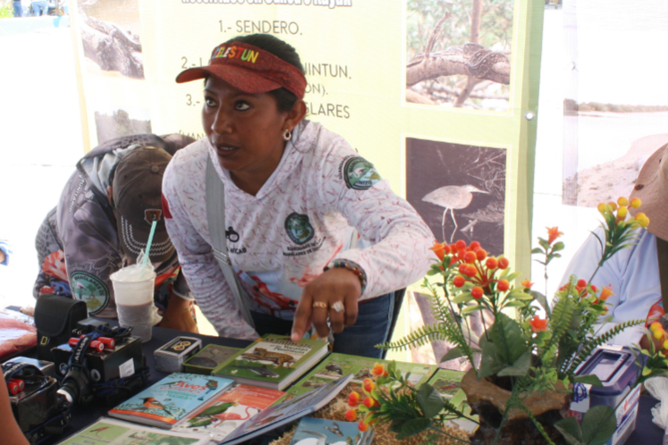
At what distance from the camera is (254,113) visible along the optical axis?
2002 millimetres

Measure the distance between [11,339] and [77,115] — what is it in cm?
174

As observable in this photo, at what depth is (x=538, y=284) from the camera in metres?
2.79

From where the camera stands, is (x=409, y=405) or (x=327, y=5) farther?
(x=327, y=5)

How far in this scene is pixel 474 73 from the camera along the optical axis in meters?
2.50

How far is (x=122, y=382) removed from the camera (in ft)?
5.13

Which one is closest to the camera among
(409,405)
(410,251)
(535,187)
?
(409,405)

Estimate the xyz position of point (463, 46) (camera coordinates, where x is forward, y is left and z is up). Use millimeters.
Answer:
(2491, -432, 594)

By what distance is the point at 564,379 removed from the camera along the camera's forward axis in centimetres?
105

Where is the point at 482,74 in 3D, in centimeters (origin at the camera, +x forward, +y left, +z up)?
(249, -49, 50)

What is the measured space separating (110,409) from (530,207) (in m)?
1.57

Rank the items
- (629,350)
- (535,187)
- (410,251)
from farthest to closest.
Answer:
1. (535,187)
2. (410,251)
3. (629,350)

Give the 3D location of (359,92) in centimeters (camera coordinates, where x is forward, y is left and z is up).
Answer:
(270, -9, 48)

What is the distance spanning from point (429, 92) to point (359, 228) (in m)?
0.78

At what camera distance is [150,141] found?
2663 mm

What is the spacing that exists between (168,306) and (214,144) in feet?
3.01

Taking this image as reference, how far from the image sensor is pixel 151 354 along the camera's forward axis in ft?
6.01

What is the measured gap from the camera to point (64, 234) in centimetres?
251

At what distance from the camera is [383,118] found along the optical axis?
2.68 m

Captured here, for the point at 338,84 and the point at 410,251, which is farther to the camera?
the point at 338,84

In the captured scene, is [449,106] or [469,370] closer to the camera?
[469,370]

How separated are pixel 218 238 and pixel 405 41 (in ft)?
3.27

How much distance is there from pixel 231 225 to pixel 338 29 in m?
0.96
